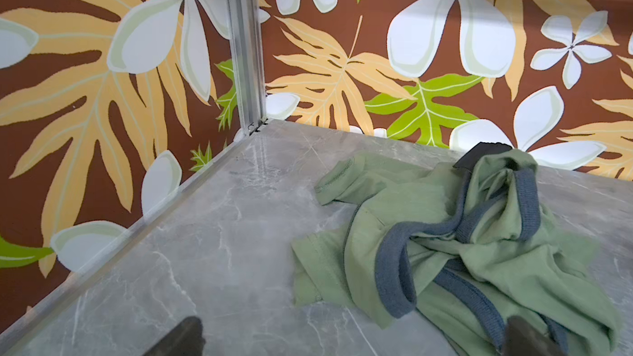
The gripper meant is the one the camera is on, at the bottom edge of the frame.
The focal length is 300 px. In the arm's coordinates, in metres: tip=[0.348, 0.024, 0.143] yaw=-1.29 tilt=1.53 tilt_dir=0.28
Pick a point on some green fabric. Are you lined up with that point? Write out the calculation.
Green fabric: at (532, 278)
Where the gripper would land if lowered straight down: below the image
Gap right in the image ≈ 0.130 m
Gap up in the image ≈ 0.087 m
Image right, in the arm's axes = (cos(yaw), sin(yaw)) = (cos(-1.29), sin(-1.29)) = (0.277, -0.961)
Image up, in the arm's axes = (-sin(yaw), cos(yaw)) = (0.961, 0.277)
Move = gap right * image right + gap up * image up = 0.130 * (0.277, -0.961) + 0.087 * (0.961, 0.277) = (0.120, -0.101) m
New position = tip + move = (0.348, 0.024) + (0.120, -0.101) = (0.468, -0.077) m
Distance to move = sqrt(0.120^2 + (-0.101)^2) = 0.157 m
Lined up (within 0.02 m)? 0.157 >= 0.02, so no
